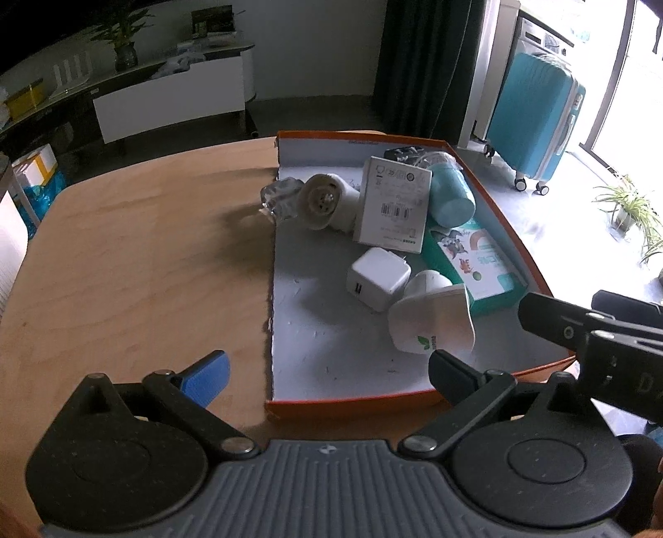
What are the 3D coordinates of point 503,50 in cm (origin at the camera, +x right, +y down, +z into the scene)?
(85.7, -117.3, 102.5)

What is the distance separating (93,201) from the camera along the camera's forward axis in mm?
319

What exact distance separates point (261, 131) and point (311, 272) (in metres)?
1.239

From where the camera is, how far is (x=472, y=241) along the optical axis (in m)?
0.276

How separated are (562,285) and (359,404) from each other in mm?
1019

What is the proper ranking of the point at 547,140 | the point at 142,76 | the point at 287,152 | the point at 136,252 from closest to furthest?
the point at 136,252
the point at 287,152
the point at 142,76
the point at 547,140

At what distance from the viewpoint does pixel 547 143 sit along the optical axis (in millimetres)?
966

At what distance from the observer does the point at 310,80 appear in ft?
4.503

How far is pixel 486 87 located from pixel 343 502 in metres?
1.791

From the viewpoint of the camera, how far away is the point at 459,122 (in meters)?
1.104

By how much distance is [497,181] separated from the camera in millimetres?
1198

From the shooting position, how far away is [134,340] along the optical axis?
8.12 inches

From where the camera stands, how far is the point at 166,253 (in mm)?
266

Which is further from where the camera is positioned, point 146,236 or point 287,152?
point 287,152

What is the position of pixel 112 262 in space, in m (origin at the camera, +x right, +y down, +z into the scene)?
(-0.217, -0.023, 0.253)

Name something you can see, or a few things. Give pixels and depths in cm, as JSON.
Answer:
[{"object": "table", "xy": [137, 269], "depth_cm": 25.1}]

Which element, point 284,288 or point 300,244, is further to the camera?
point 300,244

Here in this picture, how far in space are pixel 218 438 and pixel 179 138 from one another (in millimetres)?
1506
